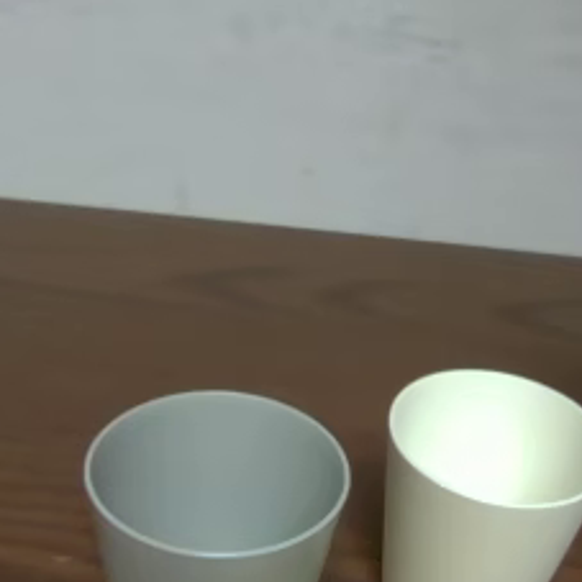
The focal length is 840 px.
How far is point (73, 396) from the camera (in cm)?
40.7
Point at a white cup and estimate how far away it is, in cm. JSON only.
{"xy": [498, 447], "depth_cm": 32.1}
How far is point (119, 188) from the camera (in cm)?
58.1
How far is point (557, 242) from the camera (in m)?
0.615
